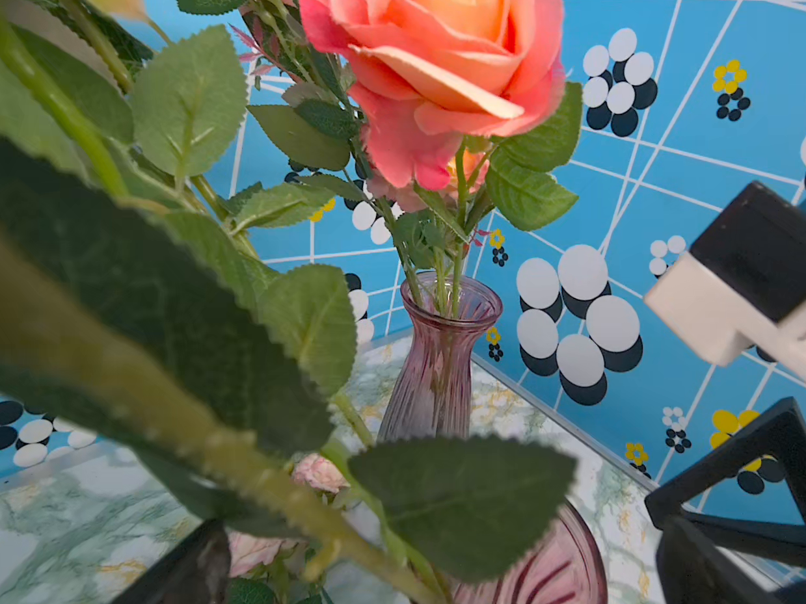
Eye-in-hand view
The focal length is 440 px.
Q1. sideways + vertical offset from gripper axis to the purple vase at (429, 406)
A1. 0.2 in to the left, 8.1 in down.

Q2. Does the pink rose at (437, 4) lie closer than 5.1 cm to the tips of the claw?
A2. No.

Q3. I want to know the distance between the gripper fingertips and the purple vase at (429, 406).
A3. 13.8 in.

